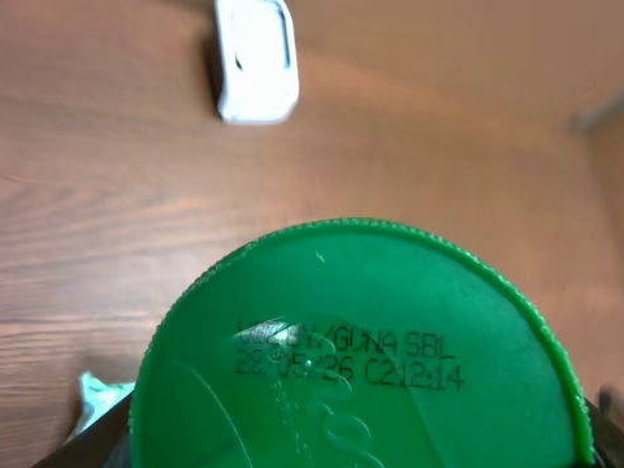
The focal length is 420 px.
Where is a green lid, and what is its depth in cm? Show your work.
Pixel: (352, 351)
Opposite edges: (152, 343), (557, 343)
Size in the image = 557 - 152 = 405 px
Physical size ≈ 6.5 cm
Depth = focal length × physical size / size in the image = 420 × 6.5 / 405 = 6.7 cm
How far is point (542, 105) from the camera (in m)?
0.857
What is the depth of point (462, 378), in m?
0.066
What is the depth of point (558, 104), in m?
0.858
